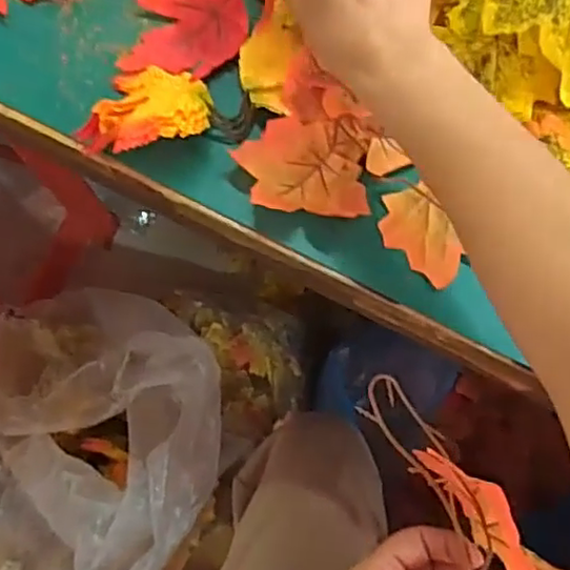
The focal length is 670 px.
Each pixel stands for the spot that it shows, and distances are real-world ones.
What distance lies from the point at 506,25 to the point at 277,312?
0.737 m

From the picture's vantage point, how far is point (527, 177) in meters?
0.299

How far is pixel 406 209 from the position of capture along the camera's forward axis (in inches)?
17.40

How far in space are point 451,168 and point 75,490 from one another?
53.5cm

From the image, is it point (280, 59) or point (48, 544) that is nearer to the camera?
point (280, 59)

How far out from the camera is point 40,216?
1280 millimetres

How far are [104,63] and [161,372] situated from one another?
1.322ft

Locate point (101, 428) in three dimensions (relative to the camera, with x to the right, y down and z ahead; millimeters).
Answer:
(-245, 191, 902)

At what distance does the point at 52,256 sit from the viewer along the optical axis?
1063mm

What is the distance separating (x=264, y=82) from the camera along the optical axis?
458 mm

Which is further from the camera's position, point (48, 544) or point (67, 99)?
point (48, 544)

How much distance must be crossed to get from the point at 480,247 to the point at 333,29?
5.82 inches

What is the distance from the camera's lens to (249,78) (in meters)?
0.471

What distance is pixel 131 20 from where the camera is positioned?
504 millimetres

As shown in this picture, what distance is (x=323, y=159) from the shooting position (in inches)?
17.69

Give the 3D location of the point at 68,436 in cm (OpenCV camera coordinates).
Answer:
(-28.4, 19.9, 88.8)

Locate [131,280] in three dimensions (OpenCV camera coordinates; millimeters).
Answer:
(-290, -11, 1270)

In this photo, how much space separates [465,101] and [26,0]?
36.7 centimetres

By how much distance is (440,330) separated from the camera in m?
0.417

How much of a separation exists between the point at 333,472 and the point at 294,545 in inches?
3.02
